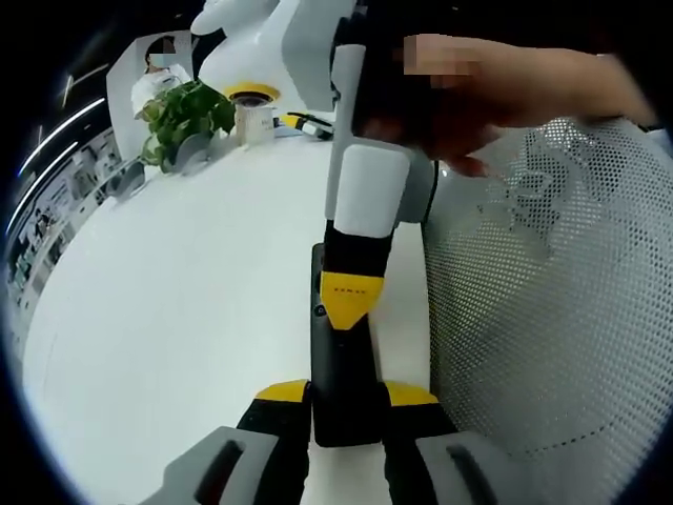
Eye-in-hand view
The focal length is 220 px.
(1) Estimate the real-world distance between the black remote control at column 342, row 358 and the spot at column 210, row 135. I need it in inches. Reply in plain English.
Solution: The distance is about 23.0 inches.
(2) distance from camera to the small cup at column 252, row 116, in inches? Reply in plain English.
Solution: About 15.3 inches from the camera.
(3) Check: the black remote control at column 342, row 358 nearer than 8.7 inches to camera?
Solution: Yes.
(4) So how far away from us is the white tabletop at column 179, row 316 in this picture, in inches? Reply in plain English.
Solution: 5.9 inches.
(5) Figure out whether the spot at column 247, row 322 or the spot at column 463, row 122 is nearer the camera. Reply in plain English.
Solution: The spot at column 463, row 122 is nearer.
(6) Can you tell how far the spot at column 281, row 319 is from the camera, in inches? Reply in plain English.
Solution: Roughly 6.0 inches from the viewpoint.
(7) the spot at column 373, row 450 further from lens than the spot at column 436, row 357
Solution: No.
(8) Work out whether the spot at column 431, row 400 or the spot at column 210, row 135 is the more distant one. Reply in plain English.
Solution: The spot at column 210, row 135, it's more distant.
